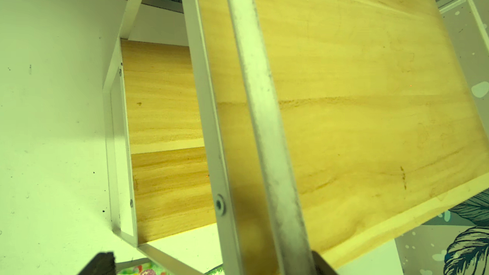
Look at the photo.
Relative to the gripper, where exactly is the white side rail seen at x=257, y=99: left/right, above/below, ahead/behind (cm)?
Right: 1.6 cm, up: 5.6 cm, forward: 1.3 cm
